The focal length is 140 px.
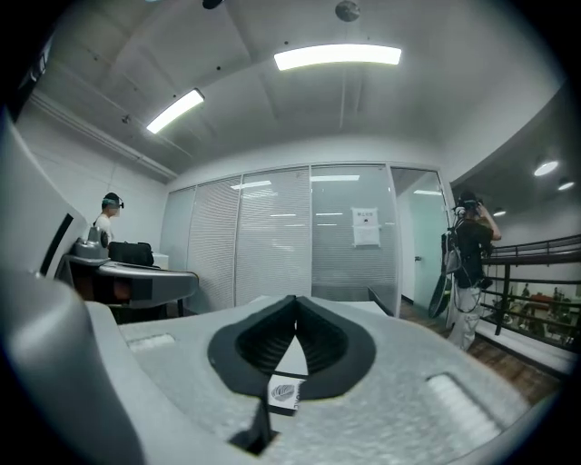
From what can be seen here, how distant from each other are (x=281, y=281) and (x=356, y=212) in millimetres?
1305

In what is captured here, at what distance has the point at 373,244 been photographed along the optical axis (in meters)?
1.560

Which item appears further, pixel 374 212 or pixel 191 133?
pixel 191 133

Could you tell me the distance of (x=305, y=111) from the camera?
6.691 ft

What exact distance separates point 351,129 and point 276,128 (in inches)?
51.57

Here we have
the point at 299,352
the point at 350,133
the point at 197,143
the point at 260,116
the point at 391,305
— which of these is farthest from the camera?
the point at 197,143

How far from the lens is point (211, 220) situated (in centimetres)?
212.0

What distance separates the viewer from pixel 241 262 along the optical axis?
1.887 m

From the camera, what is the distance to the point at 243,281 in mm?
1835

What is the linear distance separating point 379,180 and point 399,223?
652 millimetres

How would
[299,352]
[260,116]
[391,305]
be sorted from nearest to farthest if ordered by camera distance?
[299,352], [391,305], [260,116]

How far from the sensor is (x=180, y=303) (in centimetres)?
149.9

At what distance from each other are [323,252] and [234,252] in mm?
1276

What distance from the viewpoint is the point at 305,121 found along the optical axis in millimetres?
2060

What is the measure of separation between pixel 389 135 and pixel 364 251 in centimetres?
192.7

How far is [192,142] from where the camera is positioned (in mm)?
2519

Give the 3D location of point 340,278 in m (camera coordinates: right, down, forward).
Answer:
(0.583, 0.616, 1.581)

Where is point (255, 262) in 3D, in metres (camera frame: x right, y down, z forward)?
(-0.525, 0.483, 1.841)

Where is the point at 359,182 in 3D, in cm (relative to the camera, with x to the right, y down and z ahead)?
(90.4, -62.7, 171.0)

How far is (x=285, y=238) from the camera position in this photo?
1.804 meters

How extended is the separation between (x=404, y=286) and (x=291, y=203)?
112.06 inches

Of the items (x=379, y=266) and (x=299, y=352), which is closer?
(x=299, y=352)

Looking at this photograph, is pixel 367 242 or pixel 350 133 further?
pixel 350 133
